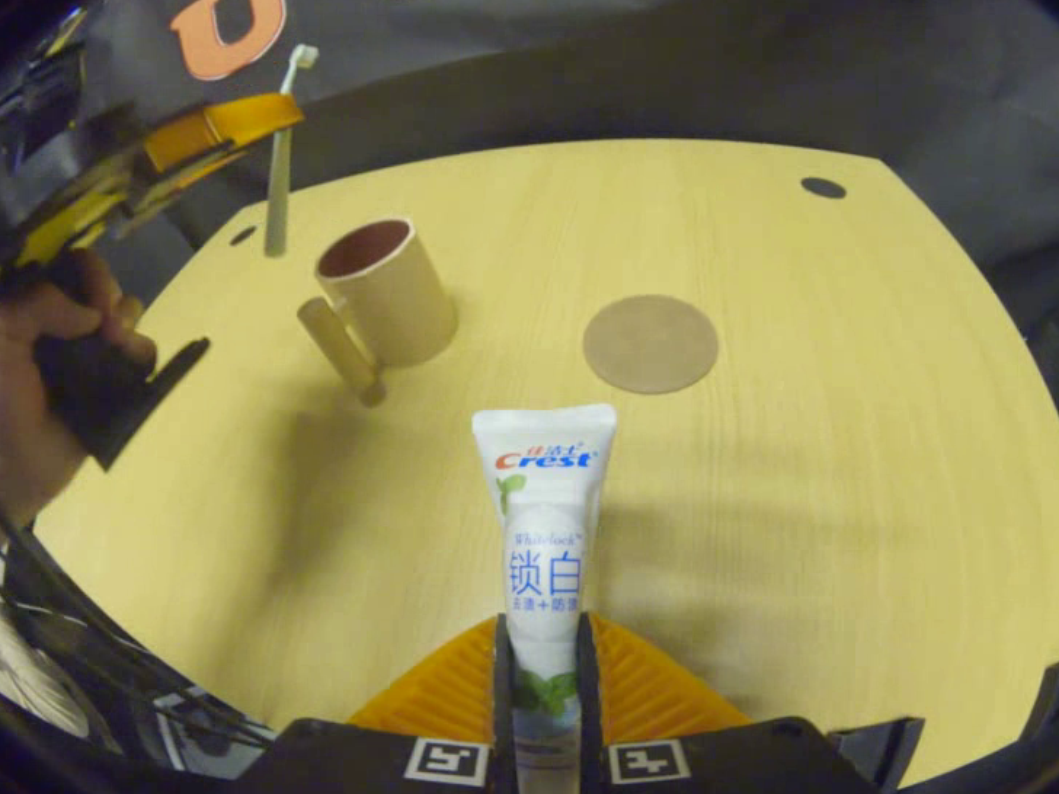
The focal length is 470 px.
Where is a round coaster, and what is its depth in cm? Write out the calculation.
Pixel: (652, 343)
Edges: (582, 344), (719, 344)
Size in the image = 719 - 582 = 137 px
Real size ≈ 9.1 cm
Distance from the camera = focal length · real size / size in the image = 470 · 9.1 / 137 = 31.2 cm
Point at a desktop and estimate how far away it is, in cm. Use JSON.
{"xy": [858, 455], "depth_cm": 22.9}
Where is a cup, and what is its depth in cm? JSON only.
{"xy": [386, 288], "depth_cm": 26.2}
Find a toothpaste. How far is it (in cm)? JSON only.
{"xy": [544, 500], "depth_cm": 12.7}
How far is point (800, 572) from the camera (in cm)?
20.0
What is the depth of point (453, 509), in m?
0.250
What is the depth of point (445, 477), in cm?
26.3
